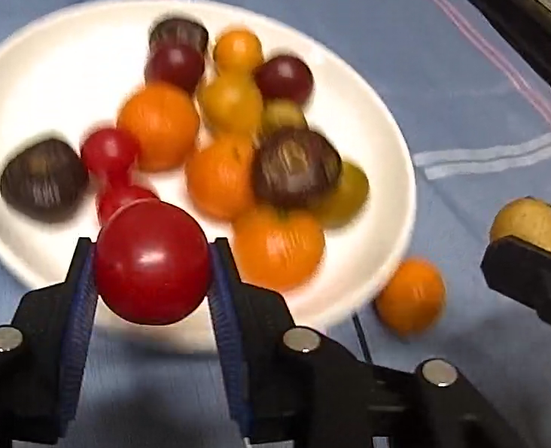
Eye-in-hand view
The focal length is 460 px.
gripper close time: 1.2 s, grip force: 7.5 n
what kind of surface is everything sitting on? a blue cloth
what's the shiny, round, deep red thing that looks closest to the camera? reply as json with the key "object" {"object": "red ball-shaped fruit"}
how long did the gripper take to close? the gripper took 1.2 s to close.
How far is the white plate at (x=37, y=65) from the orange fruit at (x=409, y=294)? around 25.3 centimeters
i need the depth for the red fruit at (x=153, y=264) around 10.4 centimeters
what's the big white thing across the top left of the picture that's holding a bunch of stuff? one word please plate
